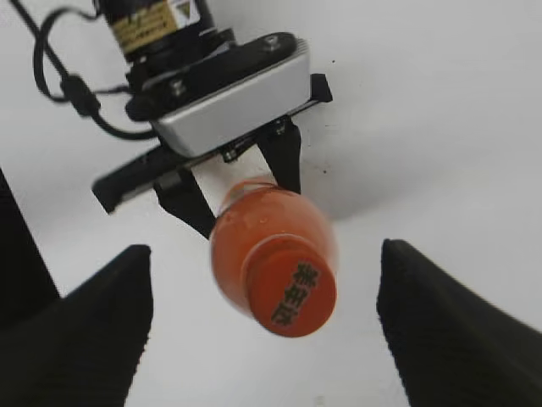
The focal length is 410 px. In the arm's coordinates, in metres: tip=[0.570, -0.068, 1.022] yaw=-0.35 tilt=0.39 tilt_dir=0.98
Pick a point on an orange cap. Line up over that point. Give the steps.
Orange cap: at (290, 281)
Where the gripper would land: (264, 265)
Error right in the picture ≈ 0.008 m
Error up in the picture ≈ -0.005 m
Picture right, in the arm's axes = (cos(yaw), sin(yaw)) = (cos(-0.35), sin(-0.35)) = (0.939, -0.343)
Picture up, in the arm's axes = (-sin(yaw), cos(yaw)) = (0.343, 0.939)
Move = error right * picture right + error up * picture up = 0.008 * (0.939, -0.343) + (-0.005) * (0.343, 0.939) = (0.006, -0.007) m
New position = tip + move = (0.570, -0.068) + (0.006, -0.007) = (0.576, -0.075) m
Distance to move = sqrt(0.006^2 + (-0.007)^2) = 0.009 m
Already lined up (within 0.02 m)? 0.009 < 0.02, so yes
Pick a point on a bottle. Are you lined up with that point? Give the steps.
Bottle: at (273, 248)
Where the gripper would land: (264, 265)
Error right in the picture ≈ 0.004 m
Error up in the picture ≈ 0.005 m
Picture right, in the arm's axes = (cos(yaw), sin(yaw)) = (cos(-0.35), sin(-0.35)) = (0.939, -0.343)
Picture up, in the arm's axes = (-sin(yaw), cos(yaw)) = (0.343, 0.939)
Move = error right * picture right + error up * picture up = 0.004 * (0.939, -0.343) + 0.005 * (0.343, 0.939) = (0.005, 0.003) m
New position = tip + move = (0.570, -0.068) + (0.005, 0.003) = (0.575, -0.065) m
Distance to move = sqrt(0.005^2 + 0.003^2) = 0.006 m
Lined up (within 0.02 m)? 0.006 < 0.02, so yes
